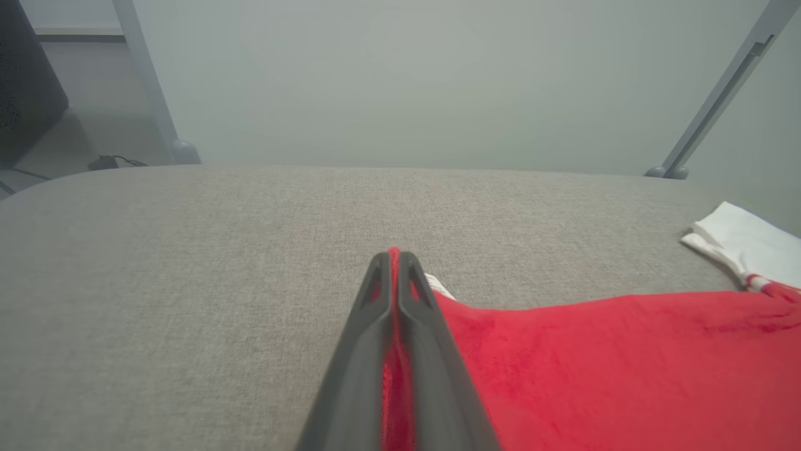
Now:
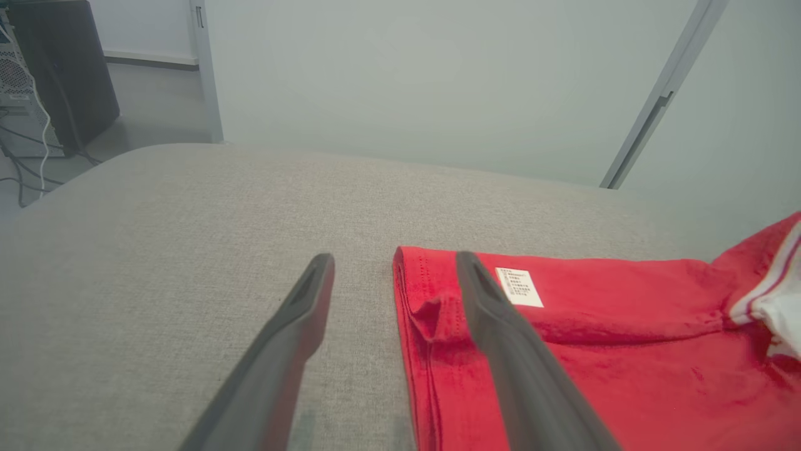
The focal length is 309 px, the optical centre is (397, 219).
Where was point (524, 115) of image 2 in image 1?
[585, 77]
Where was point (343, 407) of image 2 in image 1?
out of view
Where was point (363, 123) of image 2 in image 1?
[363, 105]
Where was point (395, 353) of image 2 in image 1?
out of view
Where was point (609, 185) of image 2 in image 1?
[676, 160]
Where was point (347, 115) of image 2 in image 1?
[341, 96]
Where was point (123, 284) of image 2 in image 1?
out of view
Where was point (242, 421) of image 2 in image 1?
on the gripper
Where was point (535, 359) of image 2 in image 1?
on the gripper
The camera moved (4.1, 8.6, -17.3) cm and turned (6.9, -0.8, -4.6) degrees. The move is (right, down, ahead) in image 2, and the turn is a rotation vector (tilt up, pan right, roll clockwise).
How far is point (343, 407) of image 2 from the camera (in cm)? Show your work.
Same point in image 1: out of view, so can't triangulate
Depth ~ 15.8 cm
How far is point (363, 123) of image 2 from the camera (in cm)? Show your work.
Same point in image 1: (363, 105)
Lens distortion: small
With the camera's turn undone = (363, 105) rotated by (-6.9, 0.8, 4.6) degrees = (376, 144)
Shift in y = 144 - 123 = 21 px
Pixels from centre = 144 - 219 = -75 px
Depth = (focal length * move down - pixels from centre * move ahead) / shift = (309 * 8.6 - (-75) * (-17.3)) / 21 = (2657.4 - 1297.5) / 21 = 1359.9 / 21 = 64.8 cm
